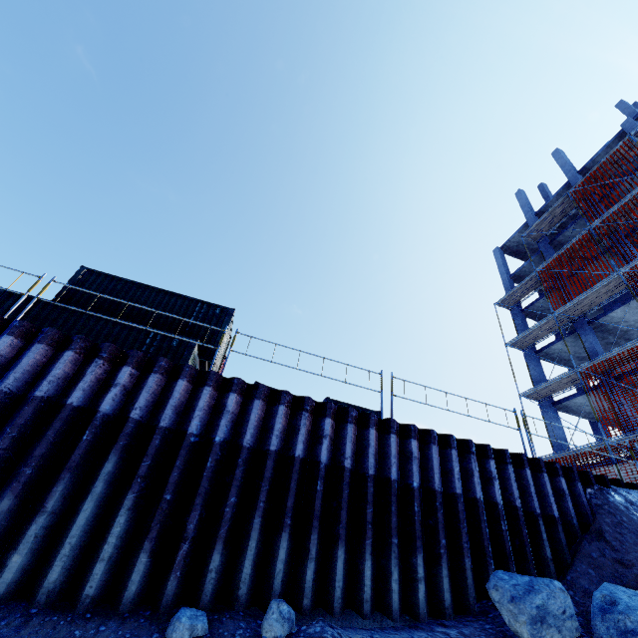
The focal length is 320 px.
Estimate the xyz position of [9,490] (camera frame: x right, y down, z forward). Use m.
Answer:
(-4.38, 2.43, 4.52)

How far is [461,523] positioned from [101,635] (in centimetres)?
594

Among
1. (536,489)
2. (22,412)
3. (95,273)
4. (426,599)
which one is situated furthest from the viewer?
(95,273)

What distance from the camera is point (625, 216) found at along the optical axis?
17766 mm

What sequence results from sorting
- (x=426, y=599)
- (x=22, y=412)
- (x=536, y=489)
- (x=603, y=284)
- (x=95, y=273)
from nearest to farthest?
1. (x=22, y=412)
2. (x=426, y=599)
3. (x=536, y=489)
4. (x=95, y=273)
5. (x=603, y=284)

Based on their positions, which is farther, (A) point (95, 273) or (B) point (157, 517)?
(A) point (95, 273)

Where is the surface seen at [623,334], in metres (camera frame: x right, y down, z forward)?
(19.56, 0.99, 20.48)

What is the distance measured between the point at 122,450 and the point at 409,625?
17.7 feet

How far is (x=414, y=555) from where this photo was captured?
572 centimetres

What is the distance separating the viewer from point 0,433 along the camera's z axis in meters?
4.93

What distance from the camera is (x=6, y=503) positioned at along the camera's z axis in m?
4.43

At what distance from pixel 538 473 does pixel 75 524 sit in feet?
30.4

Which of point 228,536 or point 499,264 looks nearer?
point 228,536

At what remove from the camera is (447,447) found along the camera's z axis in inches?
284

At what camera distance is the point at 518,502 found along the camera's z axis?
6922mm

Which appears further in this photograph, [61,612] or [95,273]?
[95,273]

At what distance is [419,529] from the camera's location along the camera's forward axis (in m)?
5.96

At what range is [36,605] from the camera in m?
4.01

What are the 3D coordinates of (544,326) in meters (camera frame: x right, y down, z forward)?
(15.11, 0.50, 21.34)

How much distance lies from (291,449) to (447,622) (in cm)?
372

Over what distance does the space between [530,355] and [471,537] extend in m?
21.2

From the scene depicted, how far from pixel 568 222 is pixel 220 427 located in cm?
3374

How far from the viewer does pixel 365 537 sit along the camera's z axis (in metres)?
5.61
